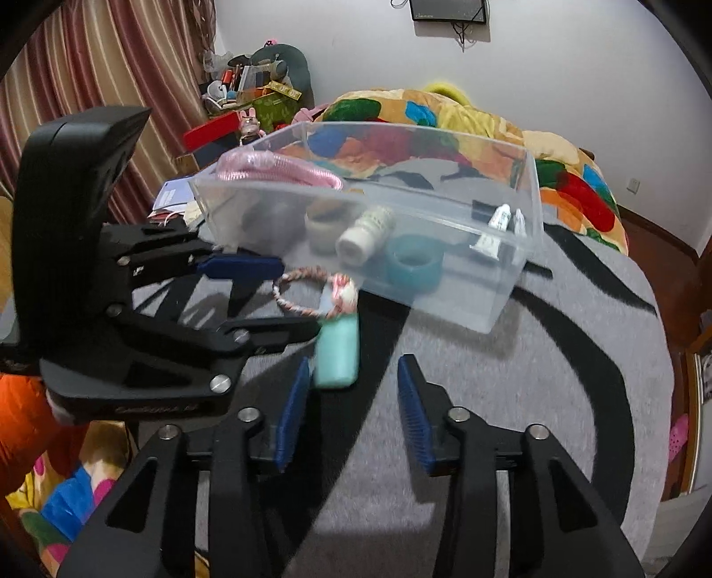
### In this photo, does the mint bottle lie less than 30 cm from the point the shot was taken from? Answer yes or no. It may not be in the frame, in which case answer not visible.
Yes.

